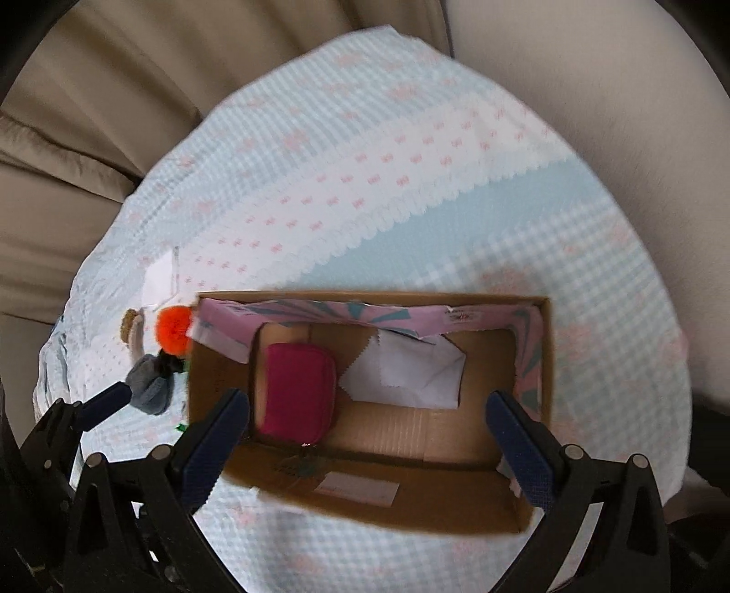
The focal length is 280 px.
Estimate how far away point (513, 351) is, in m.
0.236
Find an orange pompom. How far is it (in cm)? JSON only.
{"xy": [174, 330], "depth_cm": 32.3}
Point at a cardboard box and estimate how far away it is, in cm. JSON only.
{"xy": [545, 365], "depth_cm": 14.7}
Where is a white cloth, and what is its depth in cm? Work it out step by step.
Pixel: (406, 377)
Endpoints: (353, 363), (461, 376)
Span in pixels = √((461 − 353)² + (376 − 363)²) = 109 px
Physical span ≈ 10.7 cm
Distance from the camera = focal length × physical span ÷ span in pixels = 280 × 10.7 ÷ 109 = 27.5 cm
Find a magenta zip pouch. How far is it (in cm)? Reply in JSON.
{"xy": [299, 392], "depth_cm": 25.3}
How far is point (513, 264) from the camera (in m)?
0.258
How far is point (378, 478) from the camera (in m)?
0.212
